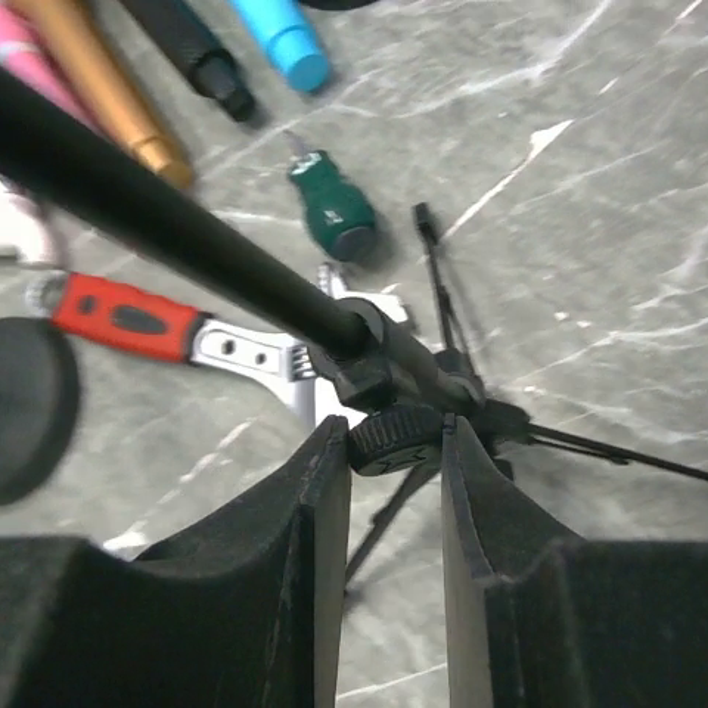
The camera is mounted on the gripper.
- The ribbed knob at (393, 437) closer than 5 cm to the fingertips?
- Yep.
